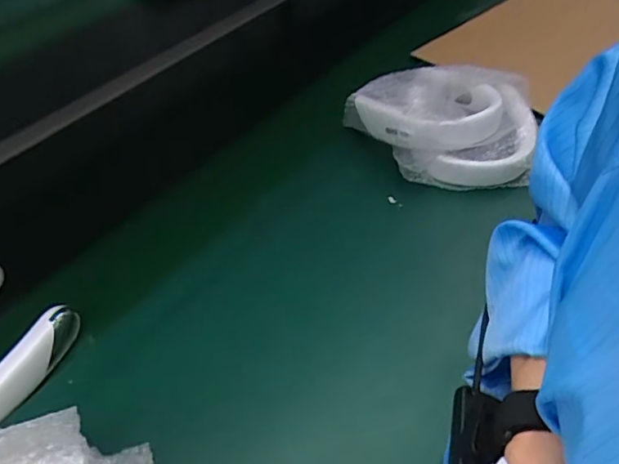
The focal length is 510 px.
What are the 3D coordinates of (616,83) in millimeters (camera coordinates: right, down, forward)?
(145, -70, 240)

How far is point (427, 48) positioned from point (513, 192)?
43.0cm

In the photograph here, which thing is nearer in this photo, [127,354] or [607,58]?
[607,58]

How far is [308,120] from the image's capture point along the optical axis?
1.12m

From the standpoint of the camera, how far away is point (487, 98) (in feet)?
2.43

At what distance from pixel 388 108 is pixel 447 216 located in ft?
0.60

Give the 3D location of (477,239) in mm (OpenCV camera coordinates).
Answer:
(248, 12, 753)

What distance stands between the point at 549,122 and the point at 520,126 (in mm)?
450

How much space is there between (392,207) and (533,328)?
0.44 m

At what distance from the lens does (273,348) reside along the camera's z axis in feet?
2.29

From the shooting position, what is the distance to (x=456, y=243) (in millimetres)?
754

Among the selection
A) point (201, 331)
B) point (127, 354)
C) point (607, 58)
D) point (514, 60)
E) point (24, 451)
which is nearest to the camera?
point (607, 58)

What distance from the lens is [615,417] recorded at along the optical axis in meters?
0.18

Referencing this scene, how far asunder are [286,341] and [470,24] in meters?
0.80

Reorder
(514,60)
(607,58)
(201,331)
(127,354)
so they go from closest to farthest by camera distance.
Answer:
(607,58) < (127,354) < (201,331) < (514,60)

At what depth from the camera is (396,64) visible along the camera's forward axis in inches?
50.05

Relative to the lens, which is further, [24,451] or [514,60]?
[514,60]

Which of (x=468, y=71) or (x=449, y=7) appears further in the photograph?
(x=449, y=7)

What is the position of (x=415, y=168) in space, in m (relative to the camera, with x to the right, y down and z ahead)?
(0.154, -0.092, 0.738)

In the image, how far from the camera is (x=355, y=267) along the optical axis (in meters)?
0.75

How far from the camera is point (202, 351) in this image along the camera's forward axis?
25.01 inches

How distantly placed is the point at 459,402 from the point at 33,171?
0.96 meters

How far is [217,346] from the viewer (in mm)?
650
